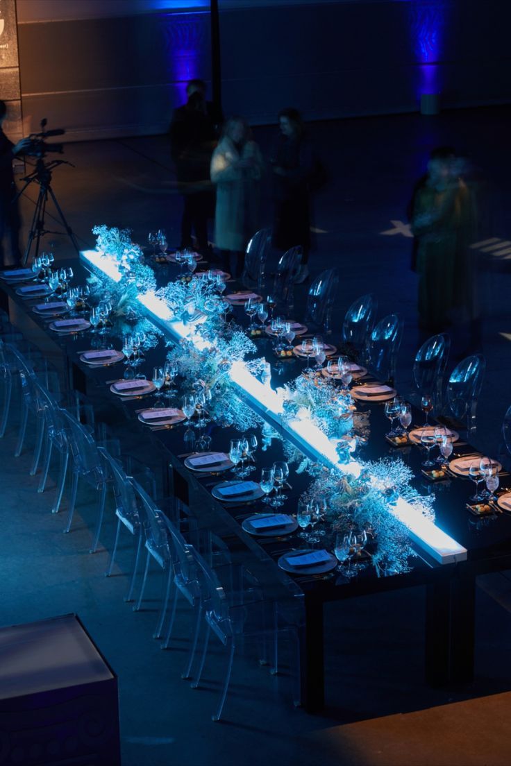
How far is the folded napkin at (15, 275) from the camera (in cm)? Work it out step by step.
Edge pixels: (0, 277), (35, 273)
Physical size ≈ 27.8 cm
Size in the image = sqrt((35 - 0)^2 + (277 - 273)^2) = 35 px
Focal length ≈ 1210 px
Distance = focal length * physical size / size in the image = 1210 * 27.8 / 35 = 961.1 cm
